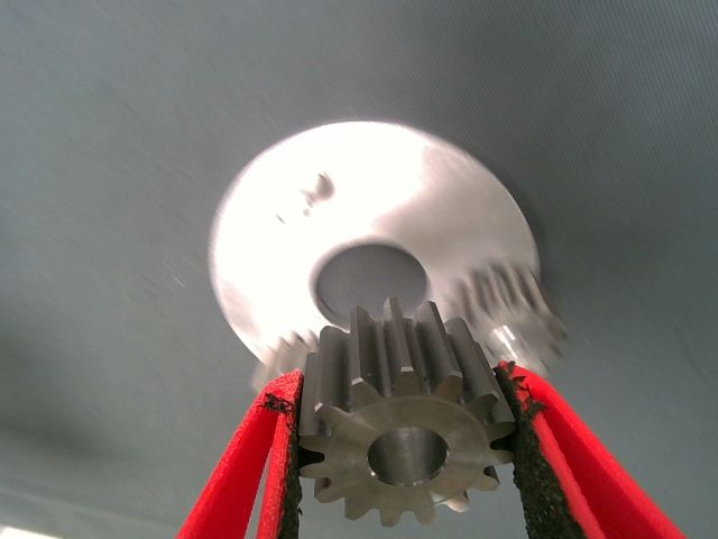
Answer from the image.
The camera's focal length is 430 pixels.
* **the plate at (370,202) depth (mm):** 170
